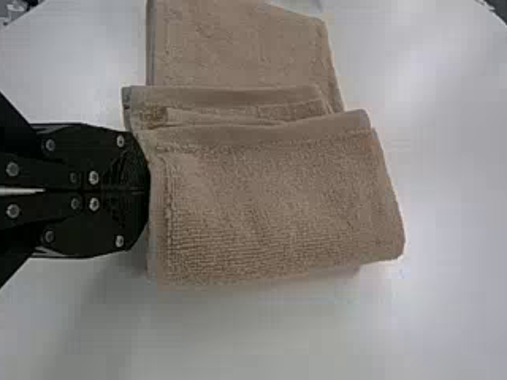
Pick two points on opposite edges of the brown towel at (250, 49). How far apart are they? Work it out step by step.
Physical size: about 17.9 cm
Edge pixels: (148, 34), (331, 62)
Size in pixels = sqrt((331 - 148)^2 + (62 - 34)^2) = 185 px
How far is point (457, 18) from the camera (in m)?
0.620
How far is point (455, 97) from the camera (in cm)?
46.6
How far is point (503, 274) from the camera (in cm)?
32.2
